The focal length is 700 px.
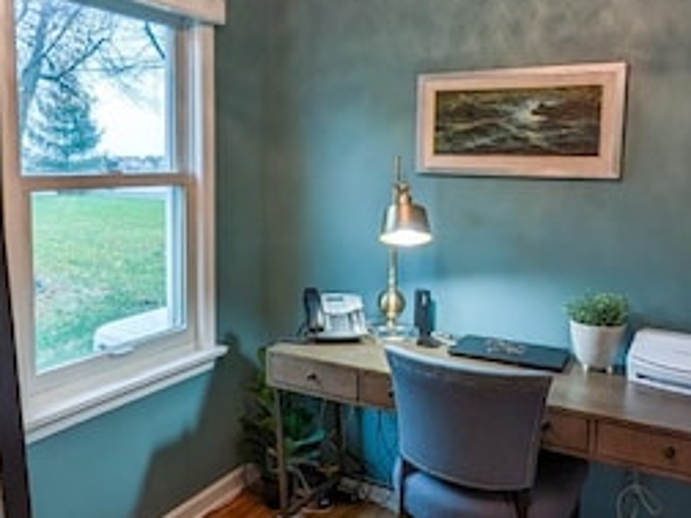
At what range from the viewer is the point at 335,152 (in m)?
2.89

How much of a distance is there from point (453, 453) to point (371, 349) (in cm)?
65

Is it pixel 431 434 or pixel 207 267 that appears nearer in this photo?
pixel 431 434

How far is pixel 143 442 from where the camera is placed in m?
2.49

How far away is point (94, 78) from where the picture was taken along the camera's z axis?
227 cm

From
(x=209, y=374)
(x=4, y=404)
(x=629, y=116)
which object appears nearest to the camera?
(x=4, y=404)

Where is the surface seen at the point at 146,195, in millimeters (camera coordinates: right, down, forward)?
(-749, -236, 2537)

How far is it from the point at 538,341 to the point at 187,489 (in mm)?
1471

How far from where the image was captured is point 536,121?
8.16ft

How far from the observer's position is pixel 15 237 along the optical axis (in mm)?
1961

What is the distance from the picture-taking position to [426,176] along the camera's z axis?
2.72 m

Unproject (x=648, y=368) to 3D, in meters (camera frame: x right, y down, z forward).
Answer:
(0.91, 0.33, 2.20)

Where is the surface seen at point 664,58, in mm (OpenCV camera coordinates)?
(1006, -639, 2289)

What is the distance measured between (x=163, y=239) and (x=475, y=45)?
4.53 feet

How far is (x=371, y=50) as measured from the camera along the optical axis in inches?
109

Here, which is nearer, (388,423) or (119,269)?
(119,269)

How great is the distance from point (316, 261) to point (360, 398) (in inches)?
30.6

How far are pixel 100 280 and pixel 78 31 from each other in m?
0.83

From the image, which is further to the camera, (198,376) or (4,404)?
(198,376)

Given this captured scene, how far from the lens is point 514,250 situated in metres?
2.58

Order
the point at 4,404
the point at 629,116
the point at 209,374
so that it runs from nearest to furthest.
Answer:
the point at 4,404 < the point at 629,116 < the point at 209,374

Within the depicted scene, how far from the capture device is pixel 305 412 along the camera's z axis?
2986 mm

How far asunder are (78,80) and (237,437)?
1.63m
